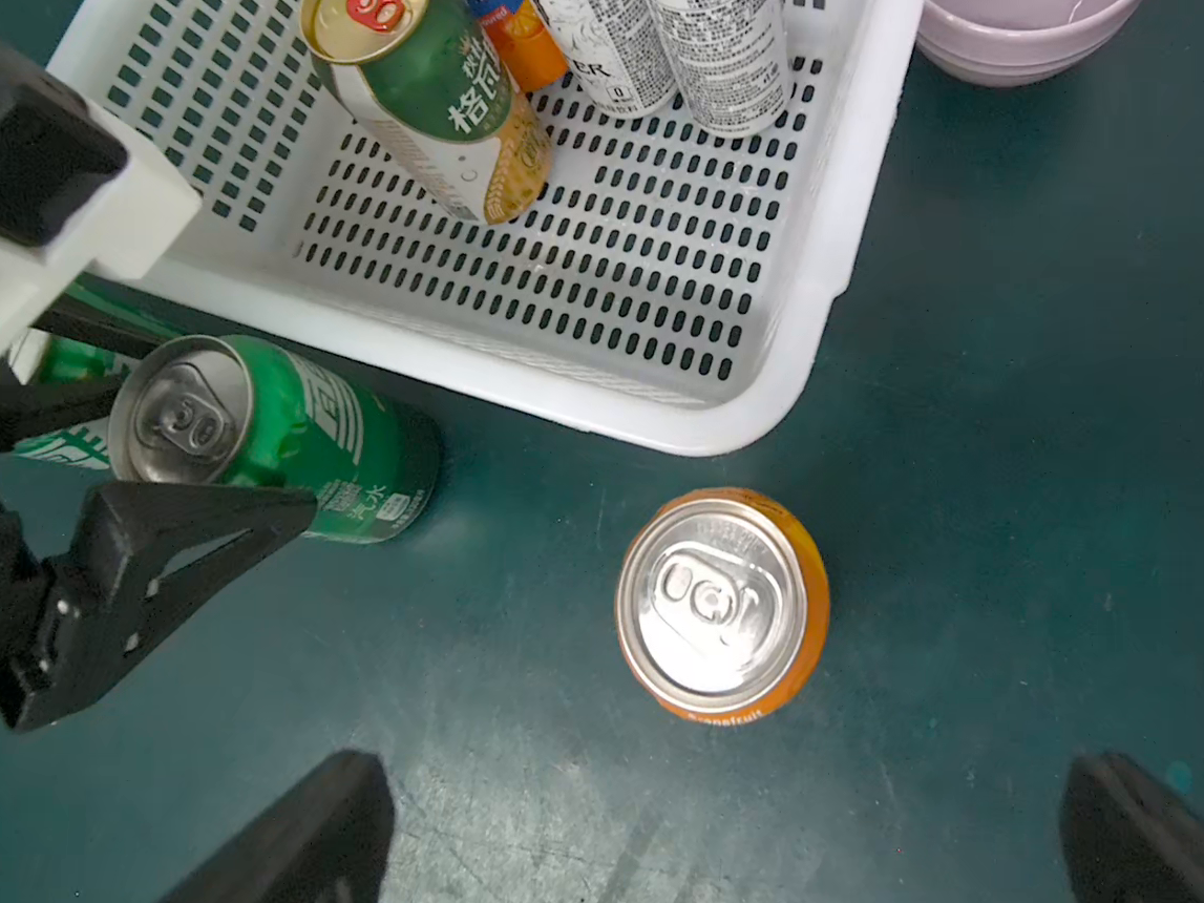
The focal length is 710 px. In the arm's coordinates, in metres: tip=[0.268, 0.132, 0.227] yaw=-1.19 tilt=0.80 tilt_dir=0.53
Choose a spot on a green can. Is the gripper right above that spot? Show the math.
Green can: at (232, 412)
Going straight down, the gripper lands at: (771, 720)
Gap right in the picture: about -0.183 m
Gap up in the picture: about 0.088 m
Picture right, in the arm's axes = (cos(yaw), sin(yaw)) = (cos(-1.19), sin(-1.19)) = (0.372, -0.928)
Picture up, in the arm's axes = (-sin(yaw), cos(yaw)) = (0.928, 0.372)
Move = gap right * picture right + gap up * picture up = -0.183 * (0.372, -0.928) + 0.088 * (0.928, 0.372) = (0.014, 0.203) m
New position = tip + move = (0.268, 0.132) + (0.014, 0.203) = (0.282, 0.335) m
Length of the move = sqrt(0.014^2 + 0.203^2) = 0.203 m
Lined up (within 0.02 m)? 0.203 >= 0.02, so no
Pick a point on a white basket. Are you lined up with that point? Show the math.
White basket: at (631, 315)
Going straight down, the gripper lands at: (771, 720)
Gap right in the picture: about -0.073 m
Gap up in the picture: about 0.166 m
Picture right, in the arm's axes = (cos(yaw), sin(yaw)) = (cos(-1.19), sin(-1.19)) = (0.372, -0.928)
Picture up, in the arm's axes = (-sin(yaw), cos(yaw)) = (0.928, 0.372)
Move = gap right * picture right + gap up * picture up = -0.073 * (0.372, -0.928) + 0.166 * (0.928, 0.372) = (0.127, 0.129) m
New position = tip + move = (0.268, 0.132) + (0.127, 0.129) = (0.395, 0.261) m
Length of the move = sqrt(0.127^2 + 0.129^2) = 0.181 m
Lined up (within 0.02 m)? 0.181 >= 0.02, so no
